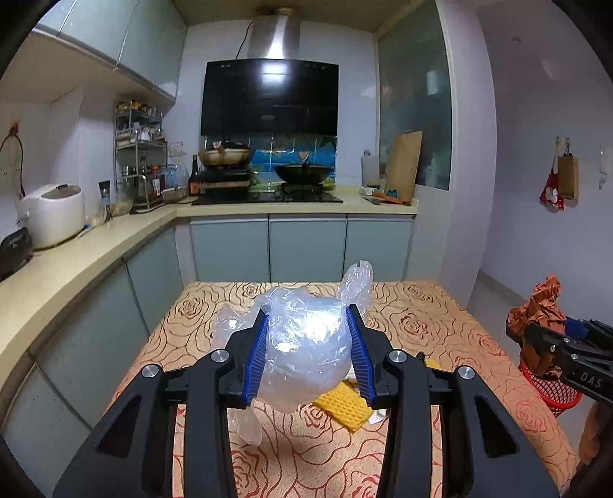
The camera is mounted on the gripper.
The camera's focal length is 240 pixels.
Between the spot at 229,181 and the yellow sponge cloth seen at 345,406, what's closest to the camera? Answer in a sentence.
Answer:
Measured from the camera, the closer of the spot at 229,181 and the yellow sponge cloth seen at 345,406 is the yellow sponge cloth seen at 345,406.
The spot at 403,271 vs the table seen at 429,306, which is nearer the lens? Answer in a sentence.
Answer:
In this photo, of the spot at 403,271 and the table seen at 429,306, the one closer to the camera is the table seen at 429,306.
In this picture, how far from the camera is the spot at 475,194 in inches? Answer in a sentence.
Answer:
The estimated depth of the spot at 475,194 from the camera is 33.6 in.
